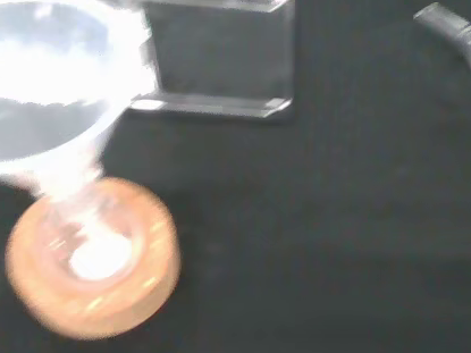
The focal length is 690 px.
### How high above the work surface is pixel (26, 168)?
13.5 centimetres

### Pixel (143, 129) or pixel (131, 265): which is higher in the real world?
Pixel (131, 265)

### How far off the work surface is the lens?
34.8 centimetres

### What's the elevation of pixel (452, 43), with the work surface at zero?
0.0 centimetres

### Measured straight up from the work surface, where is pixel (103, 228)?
4.9 centimetres

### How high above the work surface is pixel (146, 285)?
2.8 centimetres

